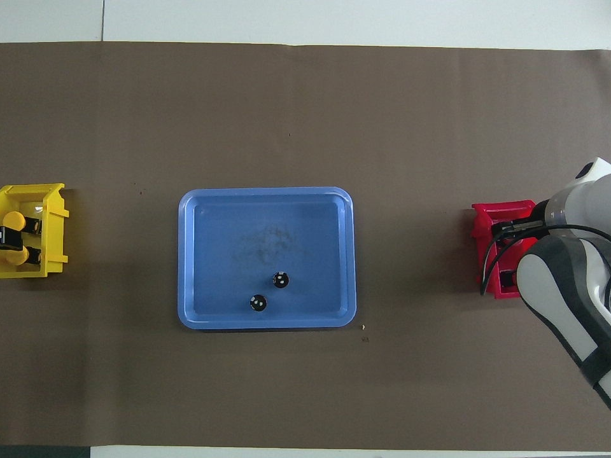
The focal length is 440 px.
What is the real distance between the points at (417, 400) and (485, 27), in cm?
76.6
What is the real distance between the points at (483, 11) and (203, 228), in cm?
73.6
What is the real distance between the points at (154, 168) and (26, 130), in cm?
27.3
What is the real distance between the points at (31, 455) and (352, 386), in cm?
137.0
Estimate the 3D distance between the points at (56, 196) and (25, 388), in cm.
36.4
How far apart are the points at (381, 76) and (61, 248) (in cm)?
71.7
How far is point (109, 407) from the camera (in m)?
0.816
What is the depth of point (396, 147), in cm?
87.7
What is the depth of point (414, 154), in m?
0.876
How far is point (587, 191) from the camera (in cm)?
54.8
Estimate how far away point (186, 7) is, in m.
0.915
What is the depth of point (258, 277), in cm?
84.5
